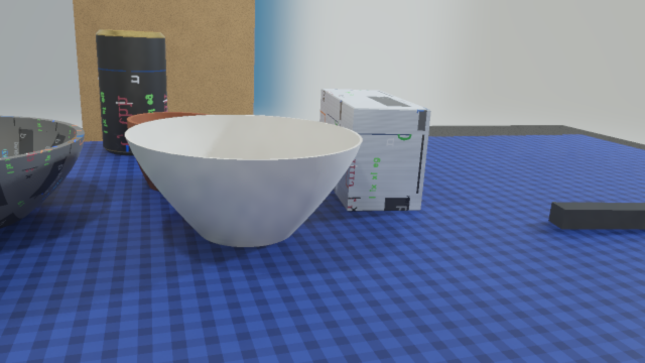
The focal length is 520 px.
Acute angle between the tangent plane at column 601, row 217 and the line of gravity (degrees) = 0
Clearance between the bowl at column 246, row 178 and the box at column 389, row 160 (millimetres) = 10
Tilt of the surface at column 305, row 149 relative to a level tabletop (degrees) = 59
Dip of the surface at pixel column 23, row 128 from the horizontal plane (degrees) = 73
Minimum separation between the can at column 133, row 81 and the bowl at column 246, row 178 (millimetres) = 155
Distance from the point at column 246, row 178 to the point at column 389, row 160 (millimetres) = 150
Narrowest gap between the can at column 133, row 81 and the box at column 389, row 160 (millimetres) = 166
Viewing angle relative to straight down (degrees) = 74
